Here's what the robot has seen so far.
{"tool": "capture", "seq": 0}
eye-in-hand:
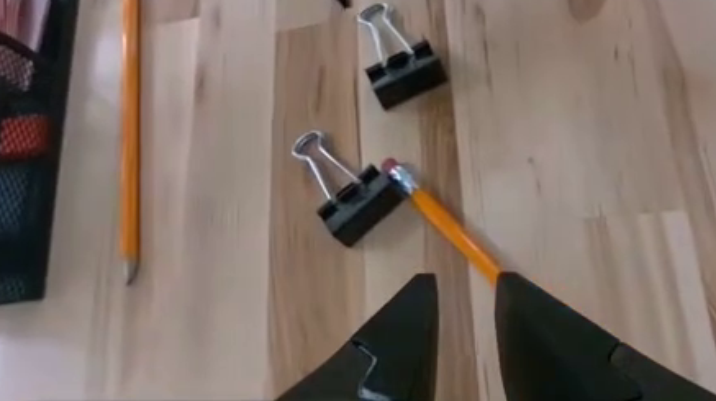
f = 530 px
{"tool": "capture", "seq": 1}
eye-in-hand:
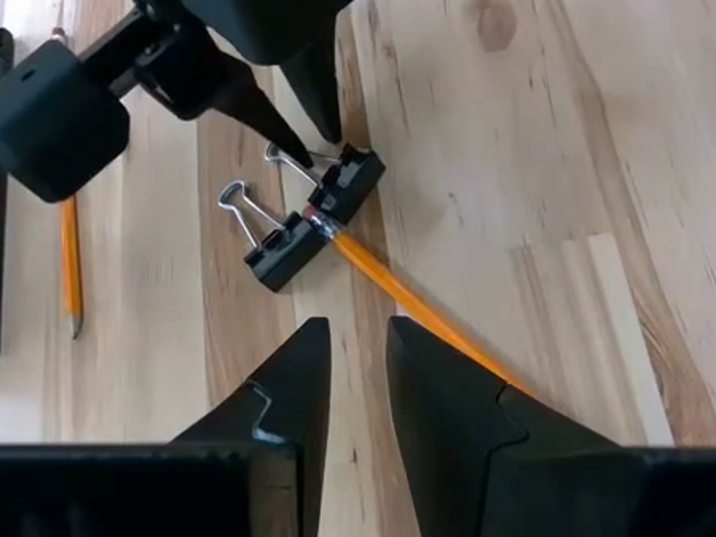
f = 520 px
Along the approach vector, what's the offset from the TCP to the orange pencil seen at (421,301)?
9.6 cm
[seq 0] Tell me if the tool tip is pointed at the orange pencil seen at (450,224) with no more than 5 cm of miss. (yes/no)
yes
